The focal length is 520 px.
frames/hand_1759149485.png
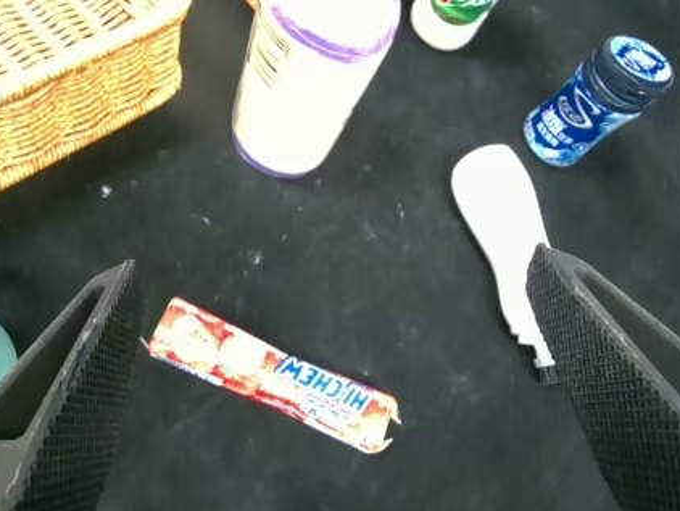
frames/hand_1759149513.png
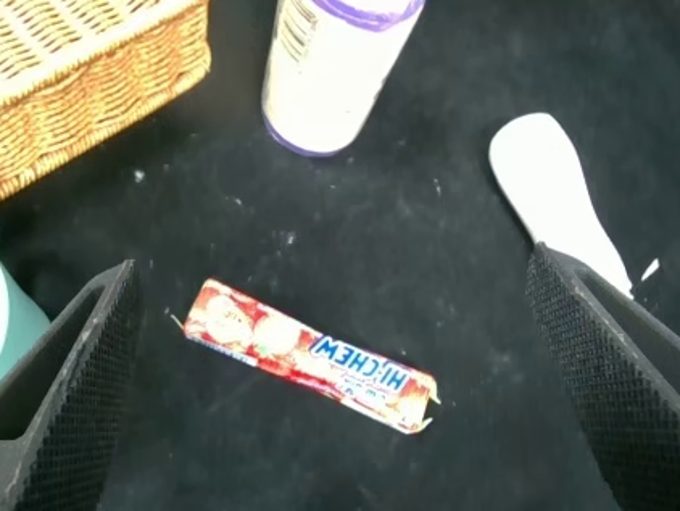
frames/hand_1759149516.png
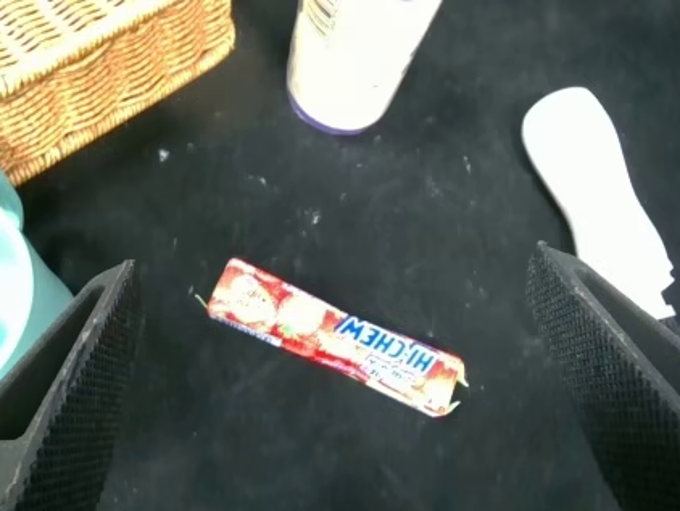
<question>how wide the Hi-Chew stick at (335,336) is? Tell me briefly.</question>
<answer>About 2.6 centimetres across.</answer>
